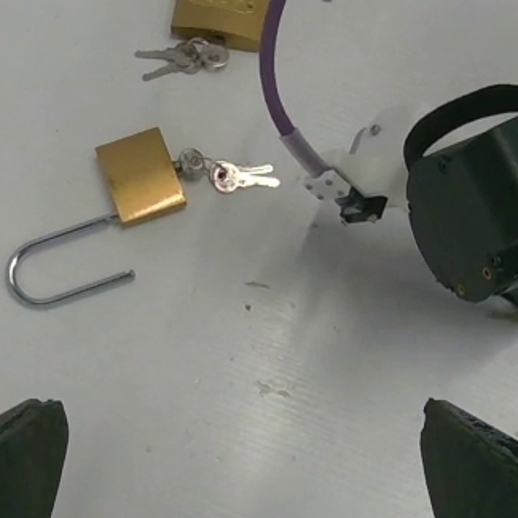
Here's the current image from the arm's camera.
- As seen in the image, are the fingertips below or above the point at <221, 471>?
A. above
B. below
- A
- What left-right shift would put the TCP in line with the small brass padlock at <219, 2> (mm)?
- left by 19 mm
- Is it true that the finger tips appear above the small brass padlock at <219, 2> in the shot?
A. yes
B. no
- B
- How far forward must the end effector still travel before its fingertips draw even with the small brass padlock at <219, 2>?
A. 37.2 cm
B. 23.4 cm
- A
